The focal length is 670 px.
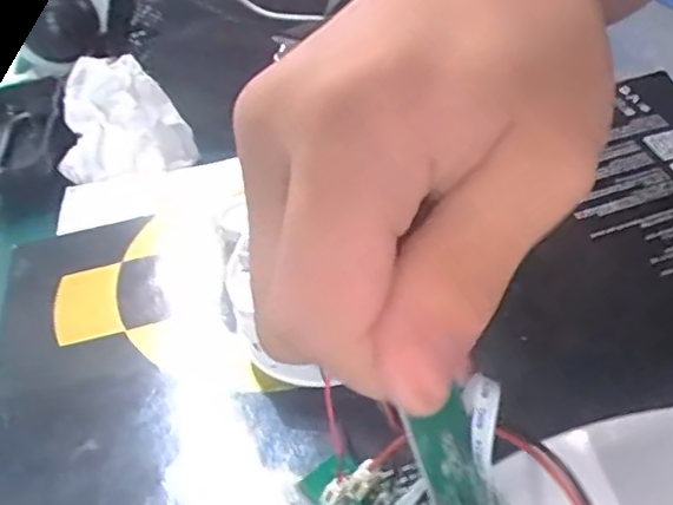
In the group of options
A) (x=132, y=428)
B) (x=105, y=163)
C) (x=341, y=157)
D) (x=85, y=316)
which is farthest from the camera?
(x=105, y=163)

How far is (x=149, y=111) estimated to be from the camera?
0.361 m

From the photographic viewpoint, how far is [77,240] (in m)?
0.325

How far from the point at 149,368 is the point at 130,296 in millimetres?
44

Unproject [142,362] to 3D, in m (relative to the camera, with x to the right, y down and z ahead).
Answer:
(-0.079, 0.045, 0.270)

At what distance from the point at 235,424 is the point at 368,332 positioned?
0.150 meters

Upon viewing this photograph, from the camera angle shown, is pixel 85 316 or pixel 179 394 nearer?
pixel 179 394

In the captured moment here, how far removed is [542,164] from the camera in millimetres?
119

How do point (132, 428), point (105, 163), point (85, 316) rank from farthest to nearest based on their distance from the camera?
point (105, 163)
point (85, 316)
point (132, 428)

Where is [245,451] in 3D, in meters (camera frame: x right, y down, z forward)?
(-0.032, 0.071, 0.238)

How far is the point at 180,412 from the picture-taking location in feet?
0.832

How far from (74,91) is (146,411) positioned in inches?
8.01

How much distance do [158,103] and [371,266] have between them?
283 millimetres

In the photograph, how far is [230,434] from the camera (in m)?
0.246

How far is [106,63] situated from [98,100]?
0.022 meters

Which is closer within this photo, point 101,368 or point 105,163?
point 101,368

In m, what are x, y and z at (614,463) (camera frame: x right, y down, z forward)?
(0.061, 0.046, 0.147)

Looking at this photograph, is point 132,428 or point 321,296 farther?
point 132,428

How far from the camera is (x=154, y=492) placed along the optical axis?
0.229 metres

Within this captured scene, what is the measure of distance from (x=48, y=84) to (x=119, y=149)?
8.1 cm

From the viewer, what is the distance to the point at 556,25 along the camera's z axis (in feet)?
0.410

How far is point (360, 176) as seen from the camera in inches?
4.30

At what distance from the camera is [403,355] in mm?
113
